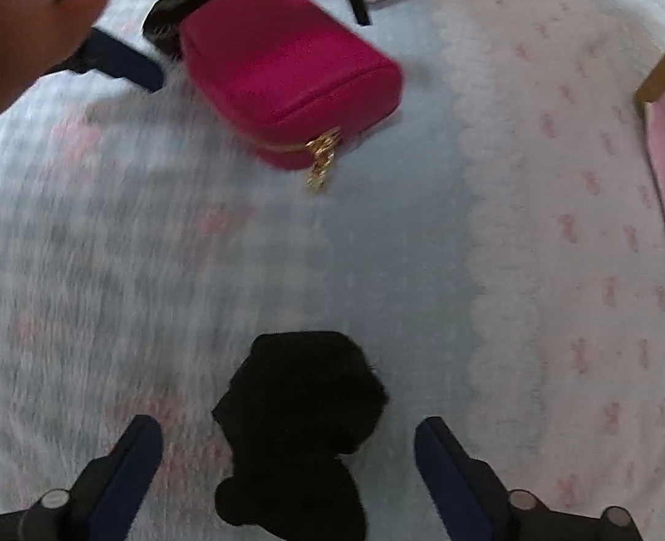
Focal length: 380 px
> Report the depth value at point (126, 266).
Approximately 5.5 inches.
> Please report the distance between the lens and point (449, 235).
Approximately 5.8 inches.
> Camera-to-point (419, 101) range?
Approximately 6.7 inches.
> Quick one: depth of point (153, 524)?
Approximately 4.3 inches.
